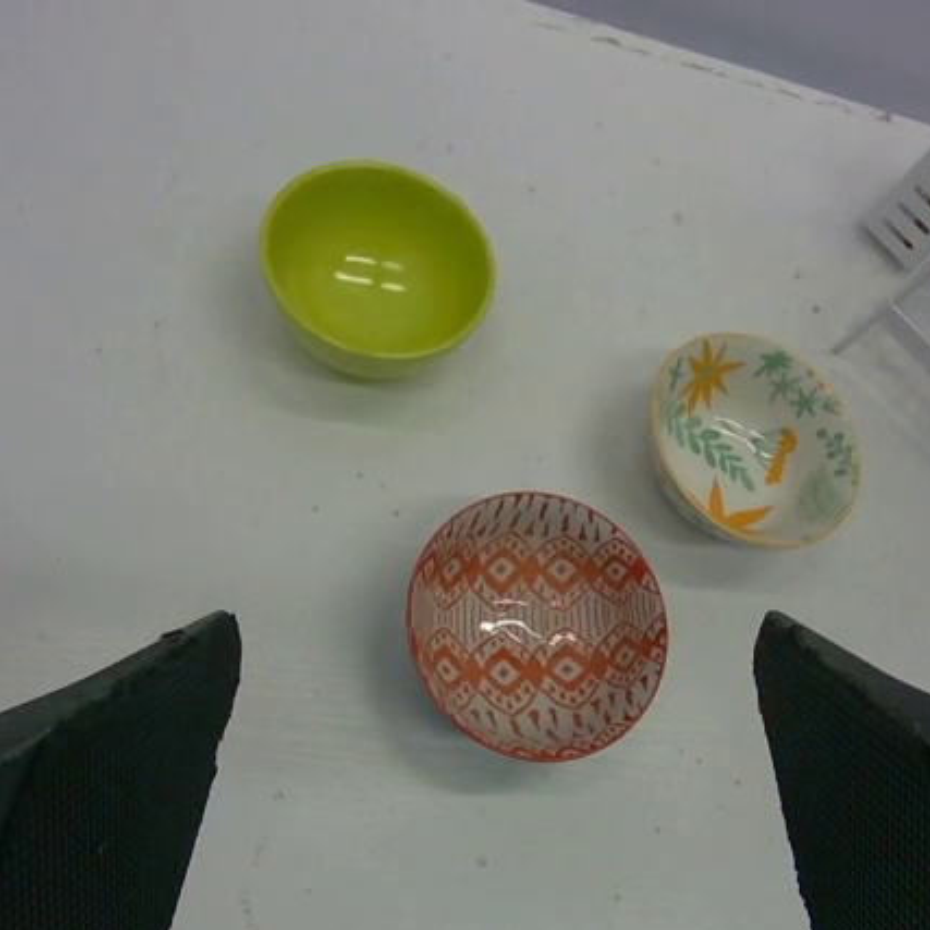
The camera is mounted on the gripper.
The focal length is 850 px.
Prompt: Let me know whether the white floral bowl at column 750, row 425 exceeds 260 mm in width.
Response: No

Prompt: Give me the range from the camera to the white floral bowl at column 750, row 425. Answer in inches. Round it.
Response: 19 in

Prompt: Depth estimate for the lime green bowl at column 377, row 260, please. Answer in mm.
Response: 437 mm

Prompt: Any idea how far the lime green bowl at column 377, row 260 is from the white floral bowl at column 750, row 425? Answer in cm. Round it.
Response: 22 cm

